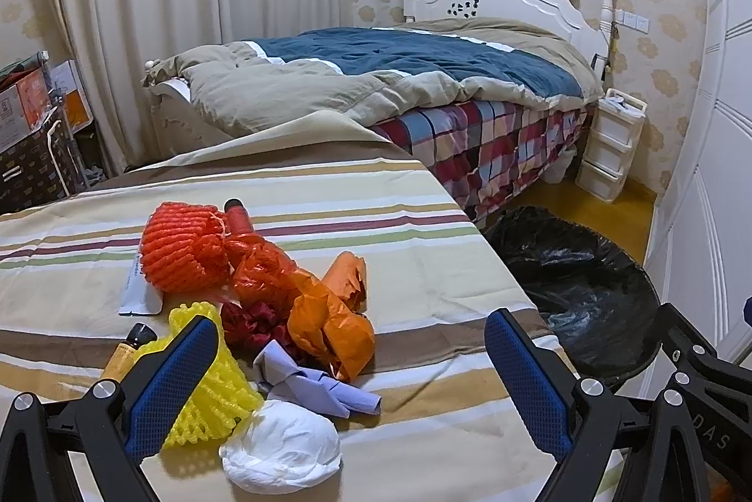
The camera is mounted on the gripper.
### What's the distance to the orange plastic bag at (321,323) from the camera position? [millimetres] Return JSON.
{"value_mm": 182}

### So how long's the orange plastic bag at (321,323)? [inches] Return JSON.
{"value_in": 2.1}

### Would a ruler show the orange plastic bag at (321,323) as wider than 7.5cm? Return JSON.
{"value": false}

